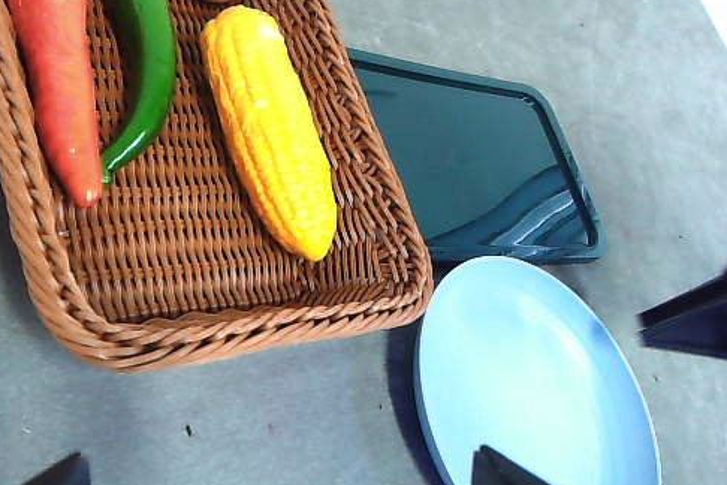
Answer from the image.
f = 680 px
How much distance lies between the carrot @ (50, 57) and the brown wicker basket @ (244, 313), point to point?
5.6 inches

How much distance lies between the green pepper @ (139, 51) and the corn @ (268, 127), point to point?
3.0 inches

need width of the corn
1.8 inches

